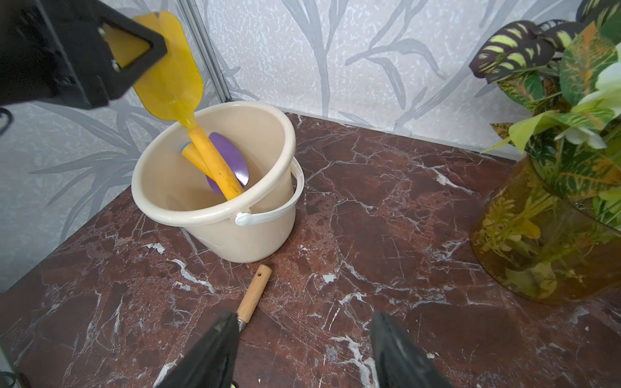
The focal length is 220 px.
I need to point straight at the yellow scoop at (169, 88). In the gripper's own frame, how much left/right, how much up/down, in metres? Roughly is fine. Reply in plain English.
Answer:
The alignment correction needed for the yellow scoop at (169, 88) in the end effector's frame is 0.15 m to the left and 0.08 m up.
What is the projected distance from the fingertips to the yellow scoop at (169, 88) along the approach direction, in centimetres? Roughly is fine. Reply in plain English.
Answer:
Along the gripper's pointing direction, the yellow scoop at (169, 88) lies ahead of the fingertips by 19 cm.
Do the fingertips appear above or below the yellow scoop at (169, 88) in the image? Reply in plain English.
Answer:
In the image, the fingertips are below the yellow scoop at (169, 88).
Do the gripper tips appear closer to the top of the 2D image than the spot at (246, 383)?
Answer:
Yes.
